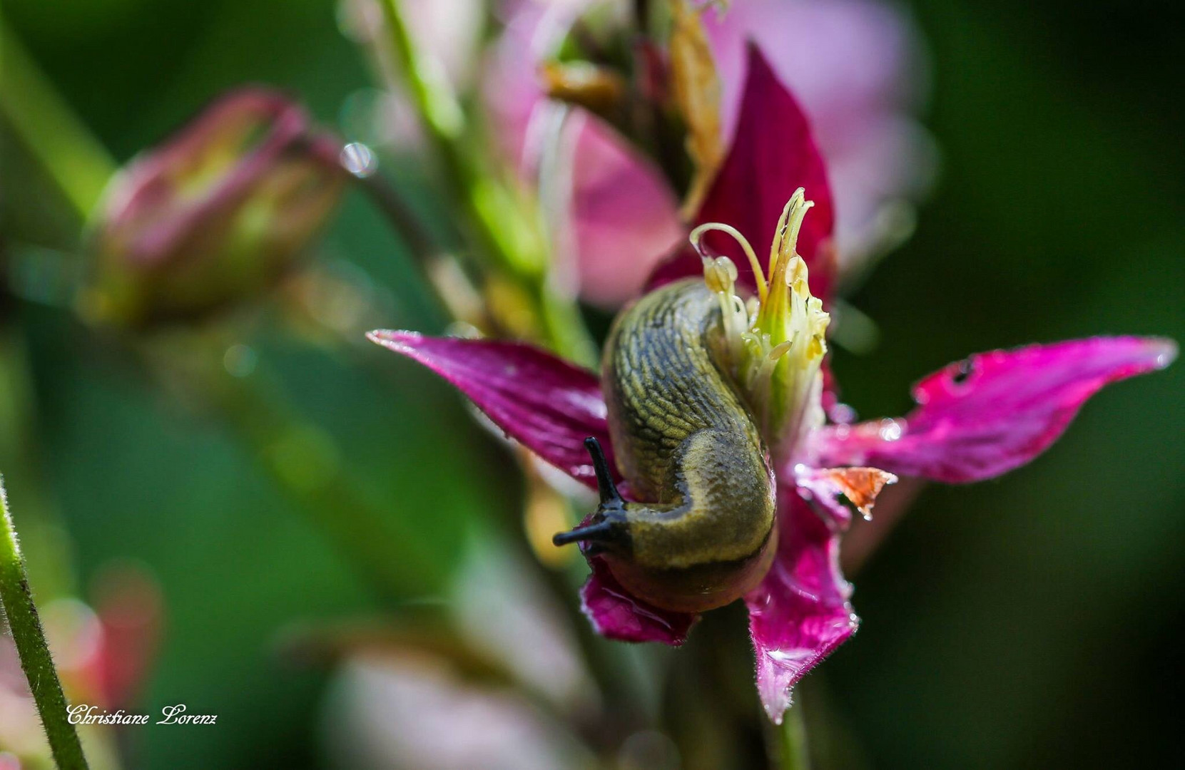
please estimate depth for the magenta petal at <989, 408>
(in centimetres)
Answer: 11.3 centimetres.
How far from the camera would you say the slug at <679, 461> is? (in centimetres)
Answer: 9.7 centimetres.
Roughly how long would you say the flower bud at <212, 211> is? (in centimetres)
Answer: 2.0 centimetres.
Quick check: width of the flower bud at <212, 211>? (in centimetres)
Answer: 1.2 centimetres.
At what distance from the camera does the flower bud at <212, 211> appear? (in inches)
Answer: 5.1 inches.
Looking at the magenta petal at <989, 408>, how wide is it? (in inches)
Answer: 0.3 inches.
